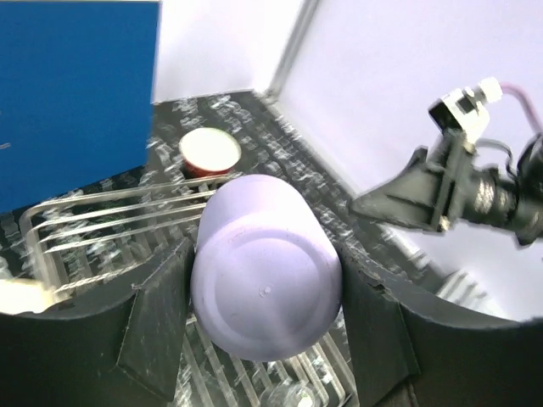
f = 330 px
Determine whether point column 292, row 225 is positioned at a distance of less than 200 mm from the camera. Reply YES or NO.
YES.
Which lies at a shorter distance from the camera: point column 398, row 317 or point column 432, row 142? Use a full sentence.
Comparing point column 398, row 317 with point column 432, row 142, the nearer to the camera is point column 398, row 317.
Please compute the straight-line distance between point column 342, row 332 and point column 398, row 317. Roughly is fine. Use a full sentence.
In the real scene, point column 342, row 332 and point column 398, row 317 are separated by 553 mm, point to point.
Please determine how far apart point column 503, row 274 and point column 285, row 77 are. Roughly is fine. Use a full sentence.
The 3D distance between point column 503, row 274 and point column 285, row 77 comes to 766 mm.
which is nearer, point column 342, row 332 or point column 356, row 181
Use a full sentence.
In the comparison between point column 342, row 332 and point column 356, row 181, the closer to the camera is point column 342, row 332.
